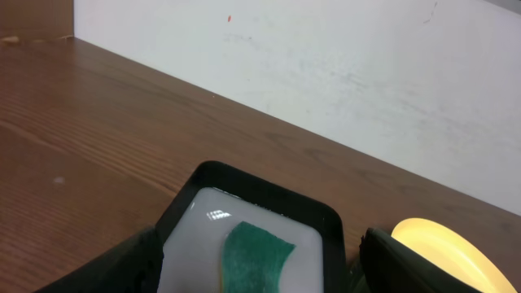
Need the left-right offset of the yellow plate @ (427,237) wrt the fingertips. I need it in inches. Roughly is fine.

9 in right, approximately.

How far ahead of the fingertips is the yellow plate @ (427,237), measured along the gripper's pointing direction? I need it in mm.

203 mm ahead.

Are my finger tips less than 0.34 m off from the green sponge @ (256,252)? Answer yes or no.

Yes

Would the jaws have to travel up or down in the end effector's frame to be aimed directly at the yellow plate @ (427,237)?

You'd move down.

